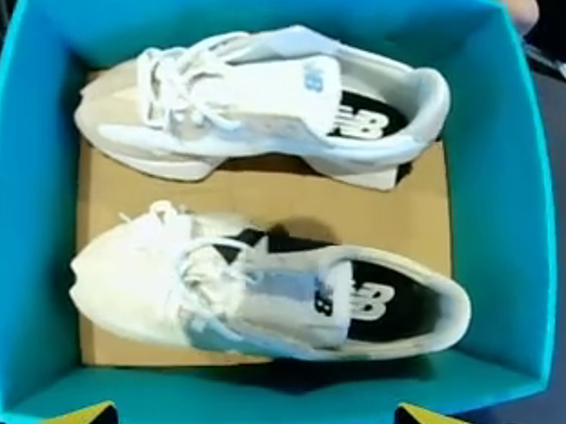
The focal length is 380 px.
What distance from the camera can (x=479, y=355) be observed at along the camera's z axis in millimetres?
288

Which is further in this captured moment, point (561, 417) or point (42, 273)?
point (561, 417)

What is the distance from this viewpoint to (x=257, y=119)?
0.230 m

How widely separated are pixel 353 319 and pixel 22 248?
249mm

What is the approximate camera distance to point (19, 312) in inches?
8.02

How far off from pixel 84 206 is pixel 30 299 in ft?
0.375

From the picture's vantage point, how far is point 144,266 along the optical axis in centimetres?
24.3

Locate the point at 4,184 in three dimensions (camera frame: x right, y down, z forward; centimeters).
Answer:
(-17.6, -2.5, 19.9)

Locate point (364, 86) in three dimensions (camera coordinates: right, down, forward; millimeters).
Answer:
(69, -106, 305)

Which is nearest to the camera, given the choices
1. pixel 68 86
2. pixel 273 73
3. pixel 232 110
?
pixel 232 110

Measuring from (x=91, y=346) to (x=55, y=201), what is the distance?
5.28 inches

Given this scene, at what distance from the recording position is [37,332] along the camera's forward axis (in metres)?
0.224

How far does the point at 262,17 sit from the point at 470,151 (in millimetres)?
212

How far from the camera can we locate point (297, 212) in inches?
13.27

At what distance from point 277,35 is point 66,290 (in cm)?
25.9

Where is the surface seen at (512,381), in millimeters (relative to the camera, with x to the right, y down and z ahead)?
(165, 111, 216)

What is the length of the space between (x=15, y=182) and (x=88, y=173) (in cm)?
10.8

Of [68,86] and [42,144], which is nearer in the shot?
[42,144]

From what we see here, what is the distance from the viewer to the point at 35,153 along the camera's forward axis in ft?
0.786

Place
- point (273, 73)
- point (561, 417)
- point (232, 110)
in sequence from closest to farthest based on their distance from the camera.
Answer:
1. point (232, 110)
2. point (273, 73)
3. point (561, 417)

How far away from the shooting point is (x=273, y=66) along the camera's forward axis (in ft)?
0.864

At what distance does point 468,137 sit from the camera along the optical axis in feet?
1.050

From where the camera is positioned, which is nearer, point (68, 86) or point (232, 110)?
point (232, 110)
